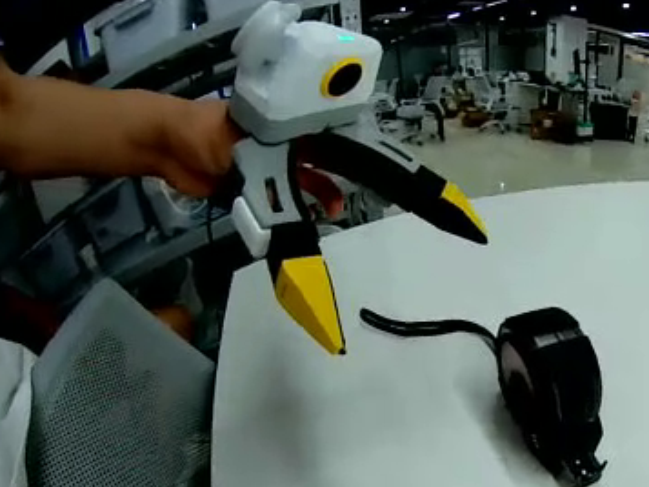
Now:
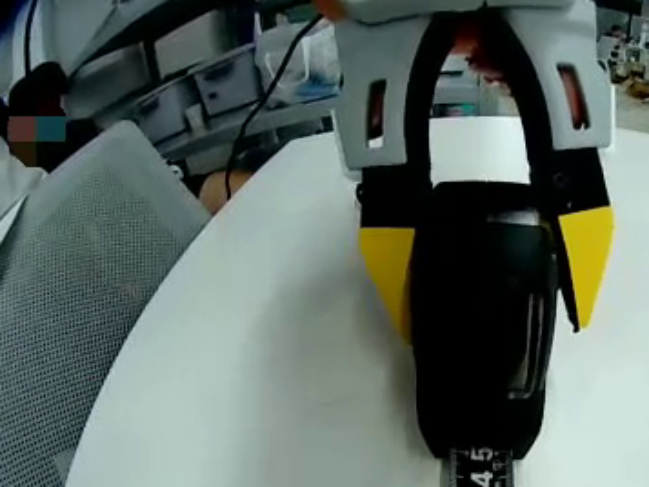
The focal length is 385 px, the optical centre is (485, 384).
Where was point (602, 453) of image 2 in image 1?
[624, 431]
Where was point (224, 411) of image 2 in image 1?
out of view
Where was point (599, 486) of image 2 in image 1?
[631, 447]
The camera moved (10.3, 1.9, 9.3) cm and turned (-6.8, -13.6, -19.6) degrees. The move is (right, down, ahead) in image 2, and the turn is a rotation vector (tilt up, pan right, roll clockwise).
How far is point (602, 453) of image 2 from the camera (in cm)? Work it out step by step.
Same point in image 1: (624, 431)
Lens distortion: too large to triangulate
Estimated depth ≈ 15.4 cm
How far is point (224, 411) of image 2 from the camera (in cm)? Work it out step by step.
Same point in image 1: out of view, so can't triangulate
Estimated depth ≈ 16.1 cm
